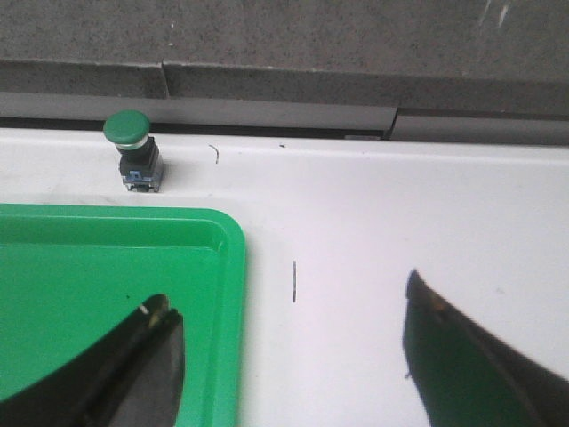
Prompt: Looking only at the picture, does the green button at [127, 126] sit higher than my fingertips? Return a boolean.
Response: True.

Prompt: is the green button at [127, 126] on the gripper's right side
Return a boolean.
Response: False

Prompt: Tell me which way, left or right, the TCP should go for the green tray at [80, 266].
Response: Left.

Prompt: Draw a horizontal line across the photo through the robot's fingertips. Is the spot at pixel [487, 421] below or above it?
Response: Below.

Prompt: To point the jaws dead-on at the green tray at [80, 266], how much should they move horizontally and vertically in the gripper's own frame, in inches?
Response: 6.8 inches to the left, then 4.3 inches down.

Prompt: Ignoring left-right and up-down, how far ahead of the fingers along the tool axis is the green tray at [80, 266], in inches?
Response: Approximately 9.0 inches.

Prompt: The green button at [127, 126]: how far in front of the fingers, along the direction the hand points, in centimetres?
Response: Approximately 26.8 centimetres.

